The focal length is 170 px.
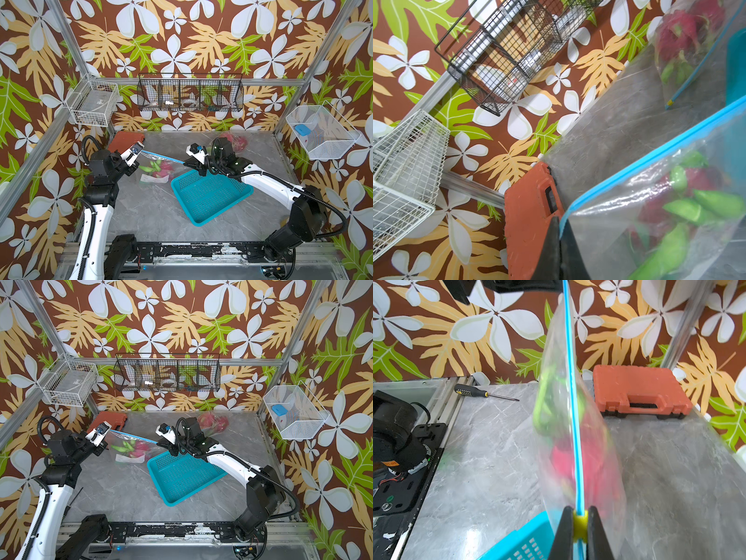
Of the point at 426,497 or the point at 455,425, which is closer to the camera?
the point at 426,497

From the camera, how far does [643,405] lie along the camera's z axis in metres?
0.48

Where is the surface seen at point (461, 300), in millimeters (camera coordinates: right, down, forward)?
(-95, -111, 180)

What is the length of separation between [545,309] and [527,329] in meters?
0.08

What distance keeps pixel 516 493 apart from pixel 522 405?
0.25 metres

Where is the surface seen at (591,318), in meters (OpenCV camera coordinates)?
(0.103, -0.292, 0.519)

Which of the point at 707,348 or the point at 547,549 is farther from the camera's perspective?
the point at 707,348

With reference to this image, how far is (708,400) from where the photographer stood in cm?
49.1

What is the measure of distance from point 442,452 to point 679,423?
629 millimetres

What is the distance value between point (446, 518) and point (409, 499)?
0.265ft

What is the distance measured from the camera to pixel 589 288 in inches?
18.23

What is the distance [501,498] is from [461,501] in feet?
0.25

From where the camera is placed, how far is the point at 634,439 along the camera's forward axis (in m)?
0.44

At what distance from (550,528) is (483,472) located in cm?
22.0

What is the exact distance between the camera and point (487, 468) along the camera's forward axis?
0.40 m

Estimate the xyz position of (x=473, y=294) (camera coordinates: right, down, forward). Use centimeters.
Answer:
(-21.6, -29.8, 46.1)

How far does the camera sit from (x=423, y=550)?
1.014 ft

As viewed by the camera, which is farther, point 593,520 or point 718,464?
point 718,464

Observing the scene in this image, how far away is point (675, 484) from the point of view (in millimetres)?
353

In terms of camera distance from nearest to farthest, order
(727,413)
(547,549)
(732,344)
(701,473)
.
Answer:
(547,549), (701,473), (732,344), (727,413)

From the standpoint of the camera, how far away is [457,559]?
298mm

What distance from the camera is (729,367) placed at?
420mm

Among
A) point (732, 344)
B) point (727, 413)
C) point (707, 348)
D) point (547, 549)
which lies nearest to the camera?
point (547, 549)
